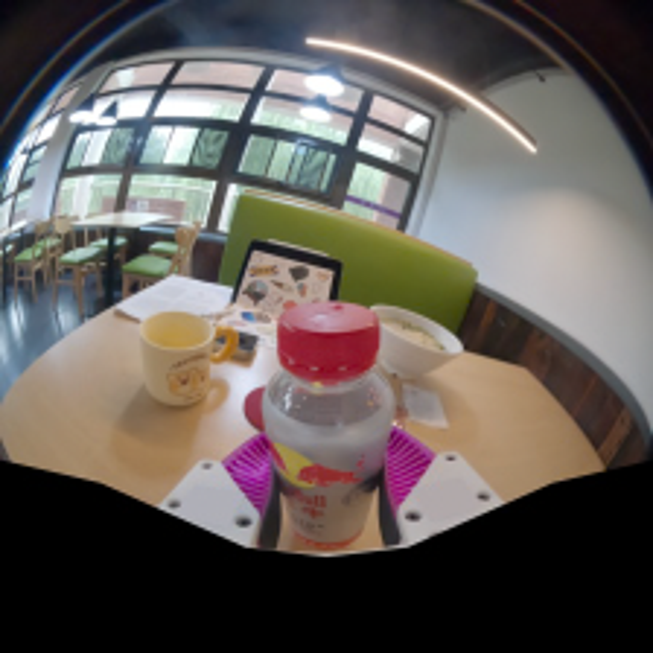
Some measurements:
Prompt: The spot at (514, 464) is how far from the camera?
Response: Depth: 28 cm.

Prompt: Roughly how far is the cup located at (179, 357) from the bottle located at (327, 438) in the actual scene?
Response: Straight line: 20 cm.

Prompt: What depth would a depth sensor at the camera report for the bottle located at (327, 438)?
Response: Approximately 8 cm.

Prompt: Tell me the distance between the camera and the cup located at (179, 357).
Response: It's 22 cm away.

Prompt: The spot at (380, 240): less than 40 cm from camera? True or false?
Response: False.

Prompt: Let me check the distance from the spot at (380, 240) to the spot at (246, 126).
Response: About 238 cm apart.

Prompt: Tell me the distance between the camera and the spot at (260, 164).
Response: 235 cm or so.

